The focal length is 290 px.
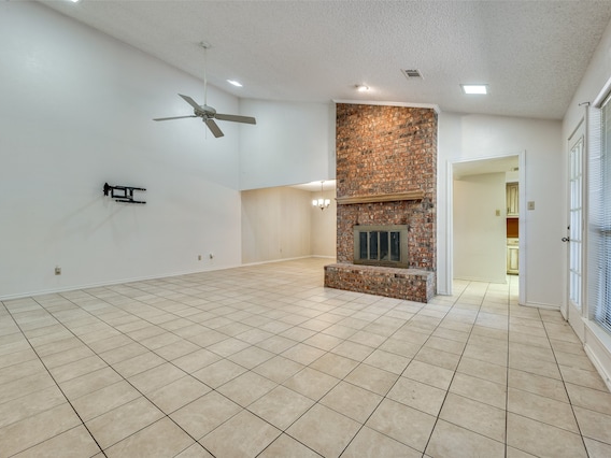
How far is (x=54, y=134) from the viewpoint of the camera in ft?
15.9

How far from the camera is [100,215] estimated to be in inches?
213

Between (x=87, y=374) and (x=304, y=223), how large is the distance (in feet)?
28.3

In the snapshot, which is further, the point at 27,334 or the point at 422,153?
the point at 422,153

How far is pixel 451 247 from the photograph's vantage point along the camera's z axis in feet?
15.5

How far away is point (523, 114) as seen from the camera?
3967 millimetres

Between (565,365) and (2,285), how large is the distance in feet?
23.3

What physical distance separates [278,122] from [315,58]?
3481 millimetres

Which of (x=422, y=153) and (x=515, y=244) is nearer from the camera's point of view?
(x=422, y=153)

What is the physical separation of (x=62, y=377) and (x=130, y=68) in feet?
19.6

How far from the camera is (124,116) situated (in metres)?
5.68

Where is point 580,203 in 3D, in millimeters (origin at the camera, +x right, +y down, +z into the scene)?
(2899, -267, 3042)

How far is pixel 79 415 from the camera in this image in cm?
173

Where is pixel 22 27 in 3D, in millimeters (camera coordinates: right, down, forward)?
(-4554, -3240, 4525)

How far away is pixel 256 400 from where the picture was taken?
1884 mm

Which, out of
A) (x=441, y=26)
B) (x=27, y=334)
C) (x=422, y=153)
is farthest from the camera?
(x=422, y=153)

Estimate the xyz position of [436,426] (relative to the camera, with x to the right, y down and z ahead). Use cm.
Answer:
(75, 113, 165)

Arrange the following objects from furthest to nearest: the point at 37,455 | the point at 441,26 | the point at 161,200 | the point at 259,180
the point at 259,180 > the point at 161,200 > the point at 441,26 > the point at 37,455

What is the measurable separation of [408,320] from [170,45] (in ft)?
19.3

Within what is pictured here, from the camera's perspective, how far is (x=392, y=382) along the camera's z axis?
6.90 feet

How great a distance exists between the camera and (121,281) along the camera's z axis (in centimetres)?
565

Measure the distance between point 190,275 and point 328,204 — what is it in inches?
191

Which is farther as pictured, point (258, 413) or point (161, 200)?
point (161, 200)
